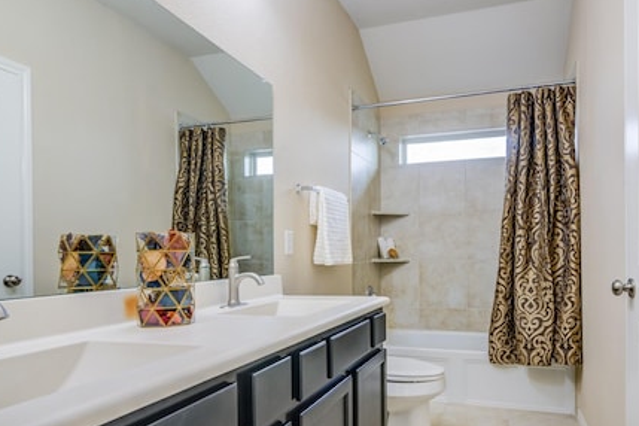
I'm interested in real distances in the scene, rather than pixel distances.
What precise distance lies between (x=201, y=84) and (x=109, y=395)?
4.16 feet

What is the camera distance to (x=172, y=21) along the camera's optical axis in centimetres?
155

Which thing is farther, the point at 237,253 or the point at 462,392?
the point at 462,392

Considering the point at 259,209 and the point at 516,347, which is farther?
the point at 516,347

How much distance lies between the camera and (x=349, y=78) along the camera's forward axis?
3.08 m

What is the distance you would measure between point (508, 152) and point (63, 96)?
253 cm

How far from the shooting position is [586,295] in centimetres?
235

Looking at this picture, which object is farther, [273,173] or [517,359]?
[517,359]

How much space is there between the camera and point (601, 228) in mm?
1902

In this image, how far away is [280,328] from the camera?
113cm

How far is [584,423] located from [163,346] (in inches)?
92.5

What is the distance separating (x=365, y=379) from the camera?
63.8 inches

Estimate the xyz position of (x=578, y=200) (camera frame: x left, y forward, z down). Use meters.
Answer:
(-1.54, 2.53, -0.07)

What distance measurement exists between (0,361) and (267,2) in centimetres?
177

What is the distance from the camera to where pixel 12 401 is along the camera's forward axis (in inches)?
34.0

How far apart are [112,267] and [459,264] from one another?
2788mm

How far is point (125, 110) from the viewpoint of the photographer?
1.37 meters

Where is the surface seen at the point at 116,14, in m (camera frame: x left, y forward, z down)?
(0.57, 1.36, -0.56)

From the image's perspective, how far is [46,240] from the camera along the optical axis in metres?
1.12

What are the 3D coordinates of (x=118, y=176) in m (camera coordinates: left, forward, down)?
(0.56, 1.33, -0.10)

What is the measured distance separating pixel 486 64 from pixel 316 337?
2.77 metres

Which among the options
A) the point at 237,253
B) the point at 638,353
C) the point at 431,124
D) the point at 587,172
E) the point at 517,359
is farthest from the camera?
the point at 431,124

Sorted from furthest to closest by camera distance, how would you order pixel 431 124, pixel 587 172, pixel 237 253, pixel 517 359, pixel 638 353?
1. pixel 431 124
2. pixel 517 359
3. pixel 587 172
4. pixel 237 253
5. pixel 638 353
